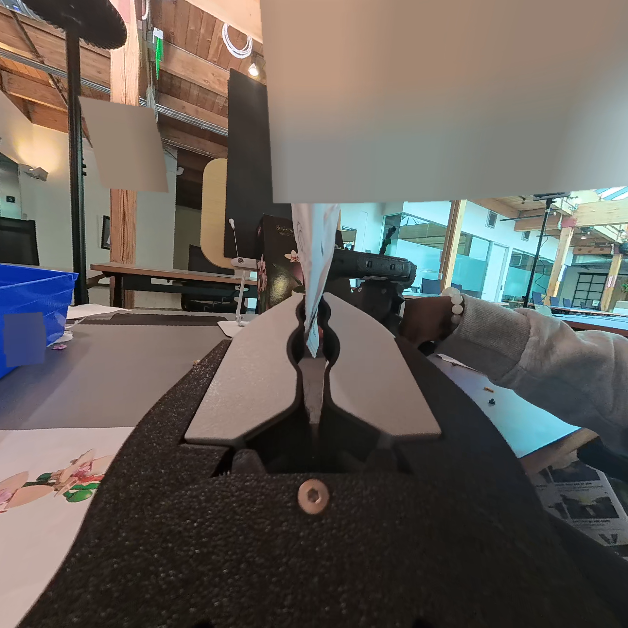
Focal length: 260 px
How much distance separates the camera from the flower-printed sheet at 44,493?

15.4 centimetres.

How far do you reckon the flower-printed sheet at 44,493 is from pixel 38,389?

16.7 centimetres.

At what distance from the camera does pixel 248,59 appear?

334.8 centimetres.

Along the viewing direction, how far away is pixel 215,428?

6.6 centimetres.

